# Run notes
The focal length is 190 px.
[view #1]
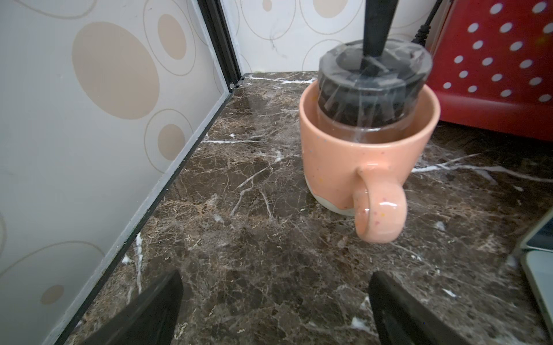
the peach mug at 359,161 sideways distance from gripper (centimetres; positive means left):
-5.0
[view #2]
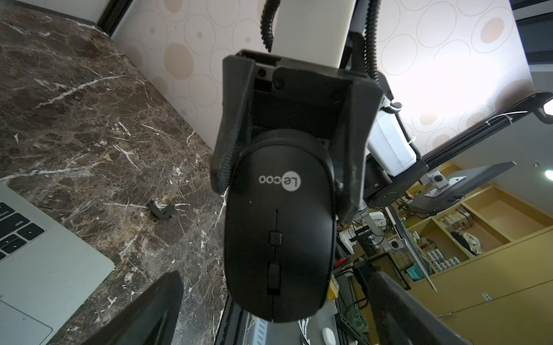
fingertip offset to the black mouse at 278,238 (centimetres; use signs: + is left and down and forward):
-0.2, -1.9, +0.8
